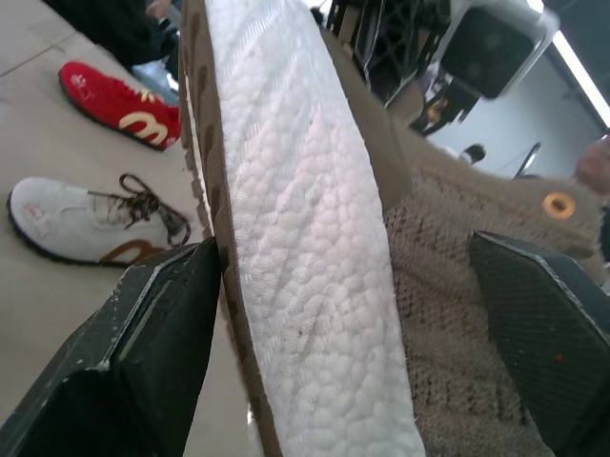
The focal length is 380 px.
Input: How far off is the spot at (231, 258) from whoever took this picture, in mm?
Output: Looks like 84mm.
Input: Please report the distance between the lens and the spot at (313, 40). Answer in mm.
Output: Maybe 102mm.
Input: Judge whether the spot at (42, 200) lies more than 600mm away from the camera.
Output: no
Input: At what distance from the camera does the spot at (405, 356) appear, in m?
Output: Depth: 0.087m.
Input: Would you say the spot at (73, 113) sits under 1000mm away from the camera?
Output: yes
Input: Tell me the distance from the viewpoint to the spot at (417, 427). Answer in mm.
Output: Its depth is about 86mm.
